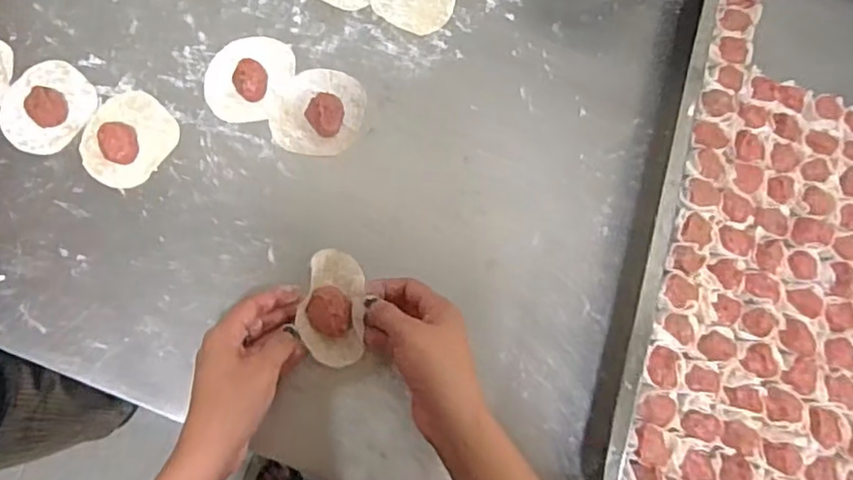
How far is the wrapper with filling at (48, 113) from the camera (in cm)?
55.8
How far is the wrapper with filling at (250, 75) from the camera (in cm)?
57.0
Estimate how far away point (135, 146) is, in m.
0.537
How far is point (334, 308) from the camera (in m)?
0.485
